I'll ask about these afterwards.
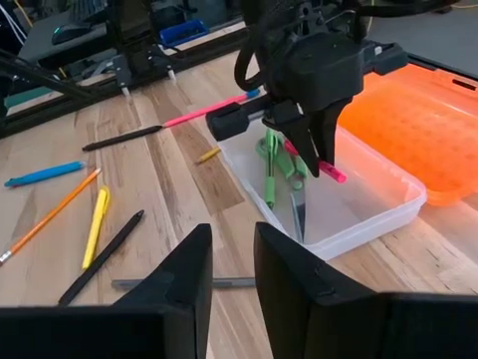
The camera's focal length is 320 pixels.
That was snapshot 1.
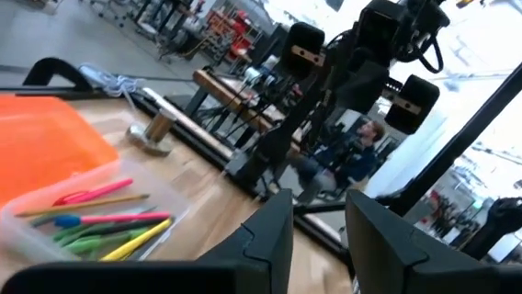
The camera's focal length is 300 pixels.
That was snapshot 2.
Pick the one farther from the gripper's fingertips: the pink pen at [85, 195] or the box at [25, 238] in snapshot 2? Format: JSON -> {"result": "pink pen"}
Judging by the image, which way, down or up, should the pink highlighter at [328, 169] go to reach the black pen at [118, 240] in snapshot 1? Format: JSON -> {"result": "down"}
